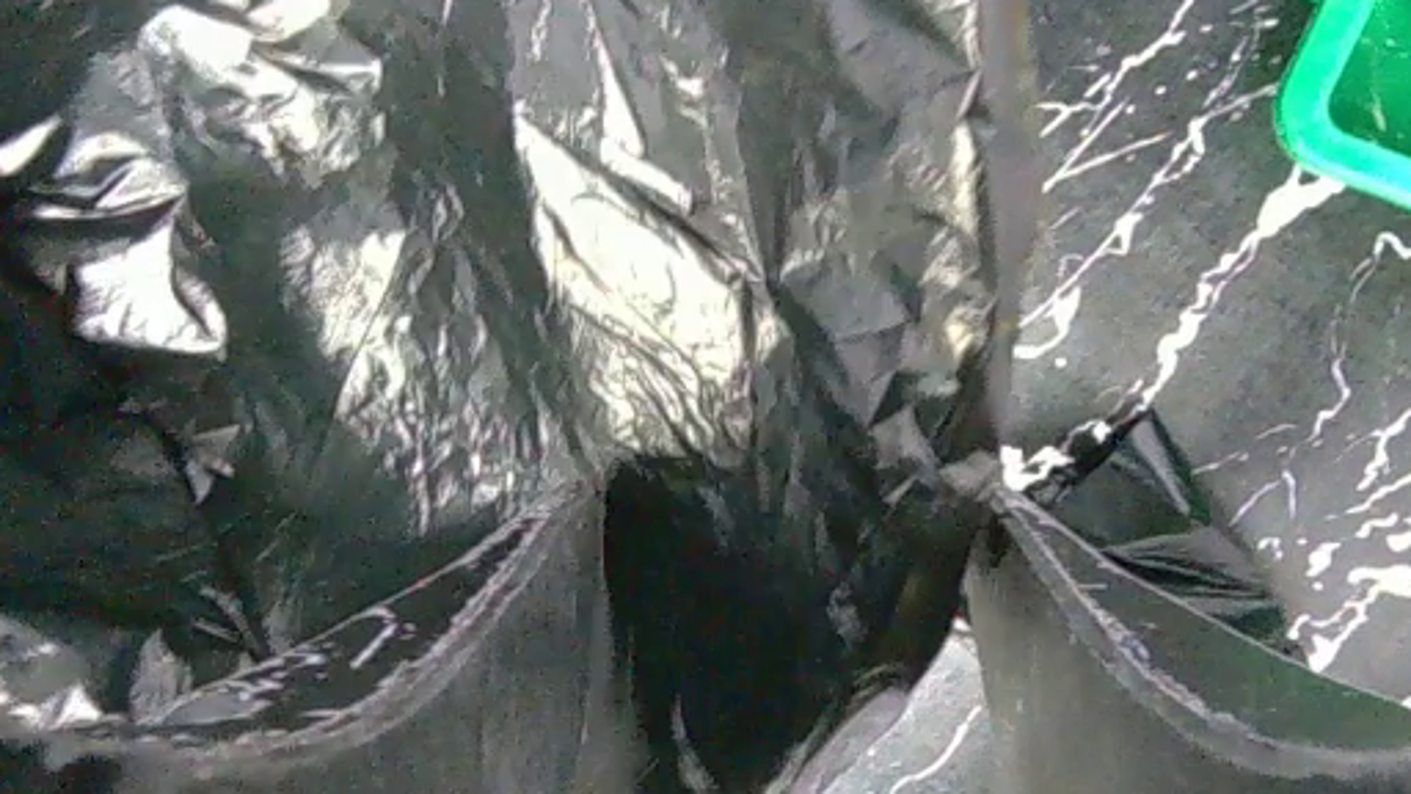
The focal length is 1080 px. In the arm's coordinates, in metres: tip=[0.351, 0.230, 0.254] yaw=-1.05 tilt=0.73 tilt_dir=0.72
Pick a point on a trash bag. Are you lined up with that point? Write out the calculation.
Trash bag: pixel (279, 260)
Where the gripper would land, going straight down: (789, 510)
Gap right in the picture: about -0.076 m
Gap up in the picture: about 0.033 m
Picture right, in the arm's axes = (cos(yaw), sin(yaw)) = (cos(-1.05), sin(-1.05)) = (0.498, -0.867)
Picture up, in the arm's axes = (-sin(yaw), cos(yaw)) = (0.867, 0.498)
Move = gap right * picture right + gap up * picture up = -0.076 * (0.498, -0.867) + 0.033 * (0.867, 0.498) = (-0.009, 0.082) m
Goal = tip + move = (0.351, 0.230) + (-0.009, 0.082) = (0.342, 0.312) m
Distance to move = sqrt((-0.009)^2 + 0.082^2) = 0.082 m
Lined up (within 0.02 m)? 0.082 >= 0.02, so no
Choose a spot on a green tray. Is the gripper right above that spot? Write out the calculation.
Green tray: pixel (1371, 111)
Where the gripper would land, going straight down: (789, 510)
Gap right in the picture: about 0.144 m
Gap up in the picture: about 0.068 m
Picture right, in the arm's axes = (cos(yaw), sin(yaw)) = (cos(-1.05), sin(-1.05)) = (0.498, -0.867)
Picture up, in the arm's axes = (-sin(yaw), cos(yaw)) = (0.867, 0.498)
Move = gap right * picture right + gap up * picture up = 0.144 * (0.498, -0.867) + 0.068 * (0.867, 0.498) = (0.131, -0.091) m
Goal = tip + move = (0.351, 0.230) + (0.131, -0.091) = (0.482, 0.139) m
Distance to move = sqrt(0.131^2 + (-0.091)^2) = 0.160 m
Lined up (within 0.02 m)? 0.160 >= 0.02, so no
